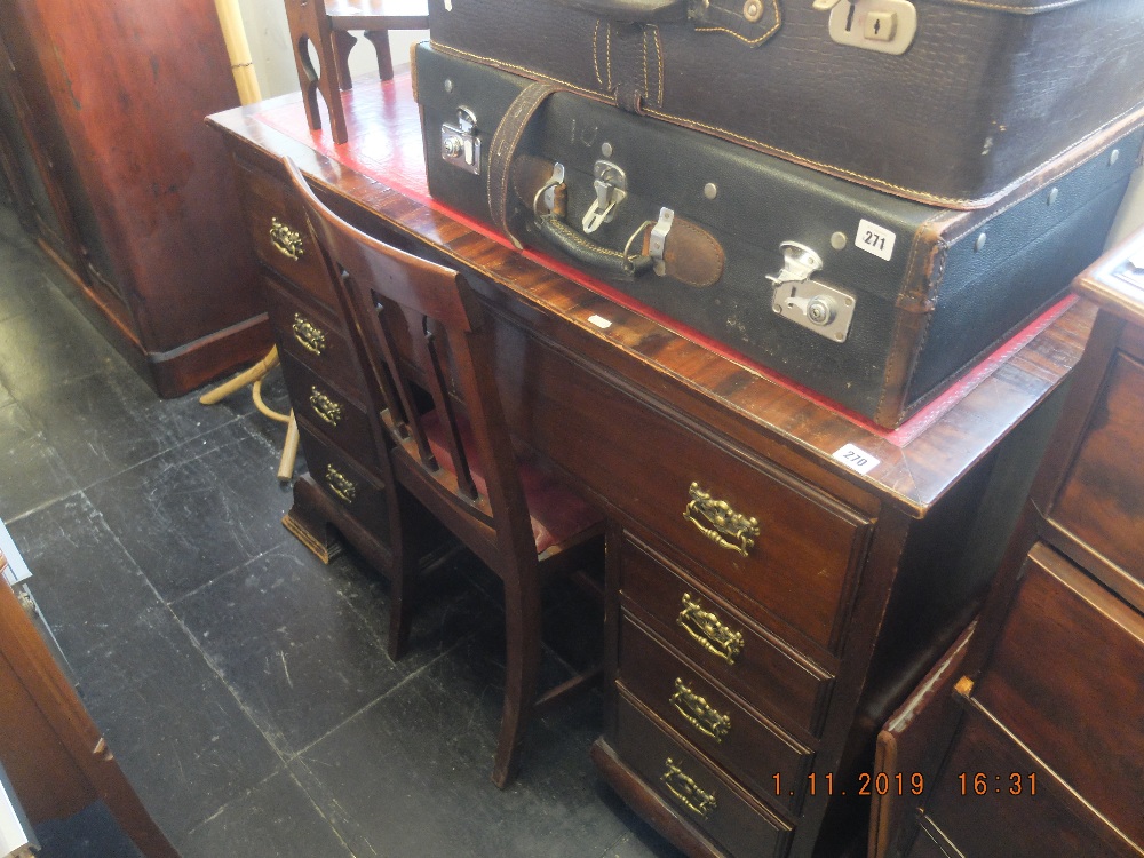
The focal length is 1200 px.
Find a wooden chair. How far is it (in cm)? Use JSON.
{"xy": [458, 446], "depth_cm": 162.8}
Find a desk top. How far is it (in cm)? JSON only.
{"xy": [648, 336], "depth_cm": 139.2}
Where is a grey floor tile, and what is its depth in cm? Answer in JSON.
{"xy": [174, 723], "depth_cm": 207.5}
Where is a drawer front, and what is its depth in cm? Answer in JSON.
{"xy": [720, 508], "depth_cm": 138.7}
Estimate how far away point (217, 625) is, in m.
2.263
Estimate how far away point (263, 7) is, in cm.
281.2
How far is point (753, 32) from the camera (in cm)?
119.7
